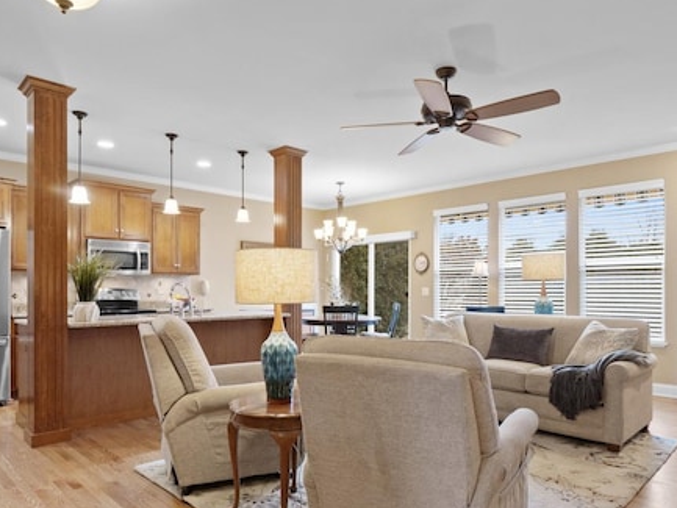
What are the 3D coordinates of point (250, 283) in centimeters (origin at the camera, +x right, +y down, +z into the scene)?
(-44, 15, 251)

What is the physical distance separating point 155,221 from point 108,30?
12.8 ft

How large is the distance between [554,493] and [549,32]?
274 cm

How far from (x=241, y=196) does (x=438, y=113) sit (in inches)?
203

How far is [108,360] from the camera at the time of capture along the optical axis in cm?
434

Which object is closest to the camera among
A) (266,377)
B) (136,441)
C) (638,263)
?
(266,377)

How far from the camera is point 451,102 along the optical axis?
138 inches

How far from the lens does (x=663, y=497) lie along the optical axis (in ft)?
9.00

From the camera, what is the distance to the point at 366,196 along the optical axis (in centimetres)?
844

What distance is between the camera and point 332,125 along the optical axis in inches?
193

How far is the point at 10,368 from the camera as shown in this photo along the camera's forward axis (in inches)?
196

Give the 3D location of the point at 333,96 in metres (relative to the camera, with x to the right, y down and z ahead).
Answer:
(-0.04, -1.27, 4.19)

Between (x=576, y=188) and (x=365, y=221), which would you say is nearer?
(x=576, y=188)

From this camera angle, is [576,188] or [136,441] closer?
[136,441]

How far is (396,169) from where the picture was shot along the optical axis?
6.61 metres

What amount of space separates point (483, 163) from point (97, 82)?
14.1 ft

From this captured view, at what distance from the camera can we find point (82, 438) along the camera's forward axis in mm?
3863

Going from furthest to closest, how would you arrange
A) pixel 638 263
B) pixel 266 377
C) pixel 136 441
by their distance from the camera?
pixel 638 263 → pixel 136 441 → pixel 266 377

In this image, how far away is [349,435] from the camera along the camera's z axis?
179 cm

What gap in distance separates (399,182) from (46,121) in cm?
465

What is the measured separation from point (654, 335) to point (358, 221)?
4.73 meters

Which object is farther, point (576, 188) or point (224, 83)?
point (576, 188)

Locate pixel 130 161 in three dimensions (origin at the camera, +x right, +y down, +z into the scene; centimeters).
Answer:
(-257, -113, 633)
